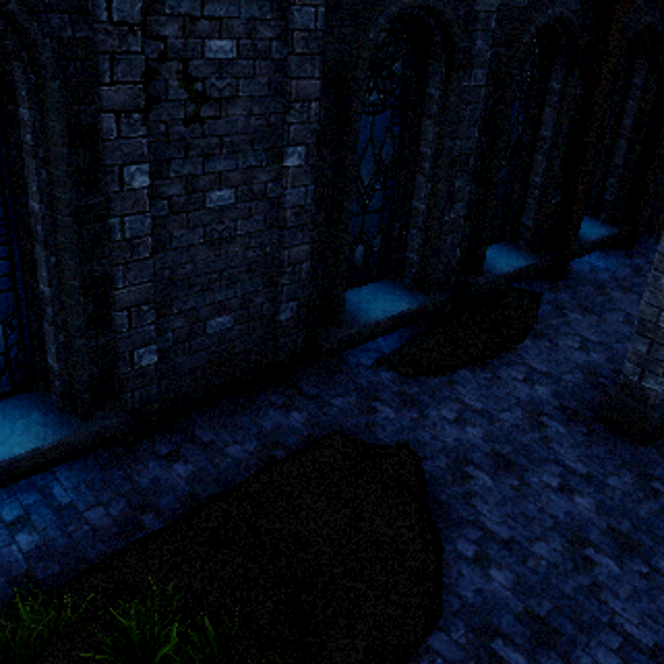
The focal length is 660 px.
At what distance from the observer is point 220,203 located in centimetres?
703

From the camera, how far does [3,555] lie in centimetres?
620

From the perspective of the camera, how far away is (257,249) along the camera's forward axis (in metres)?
7.61

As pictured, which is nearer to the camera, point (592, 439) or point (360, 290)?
point (592, 439)

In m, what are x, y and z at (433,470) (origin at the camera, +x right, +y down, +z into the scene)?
(1.15, 1.49, 7.37)

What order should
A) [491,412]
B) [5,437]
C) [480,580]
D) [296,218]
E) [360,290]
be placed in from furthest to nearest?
[360,290], [491,412], [296,218], [5,437], [480,580]

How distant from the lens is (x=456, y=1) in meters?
7.93

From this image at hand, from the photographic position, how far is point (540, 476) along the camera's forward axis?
7.35 meters

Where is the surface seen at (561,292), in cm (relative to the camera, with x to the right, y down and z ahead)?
(421, -74, 1166)

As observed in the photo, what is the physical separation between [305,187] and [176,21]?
7.58ft

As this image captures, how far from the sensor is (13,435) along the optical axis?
6.57 m

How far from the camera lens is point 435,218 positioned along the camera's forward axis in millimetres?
9140

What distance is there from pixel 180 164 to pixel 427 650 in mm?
4859

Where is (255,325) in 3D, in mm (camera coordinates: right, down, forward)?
(-877, -113, 8105)

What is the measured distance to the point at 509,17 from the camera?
28.6 feet

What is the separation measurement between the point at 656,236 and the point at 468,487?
10.5 meters

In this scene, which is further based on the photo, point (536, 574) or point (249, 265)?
point (249, 265)

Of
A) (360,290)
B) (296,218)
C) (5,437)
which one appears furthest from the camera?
(360,290)

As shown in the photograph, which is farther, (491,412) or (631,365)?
(491,412)

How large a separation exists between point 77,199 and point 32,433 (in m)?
2.25

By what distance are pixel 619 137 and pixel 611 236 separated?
6.58 ft

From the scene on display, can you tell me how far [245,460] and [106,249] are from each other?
2636 millimetres

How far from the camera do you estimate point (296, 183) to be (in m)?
7.48
